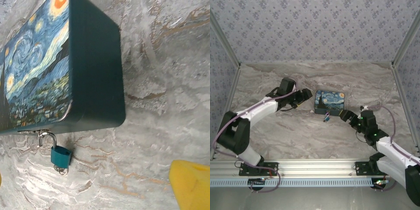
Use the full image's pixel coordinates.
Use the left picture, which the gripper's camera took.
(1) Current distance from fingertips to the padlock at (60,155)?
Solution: About 4.5 inches
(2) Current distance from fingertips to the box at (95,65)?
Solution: About 3.5 inches
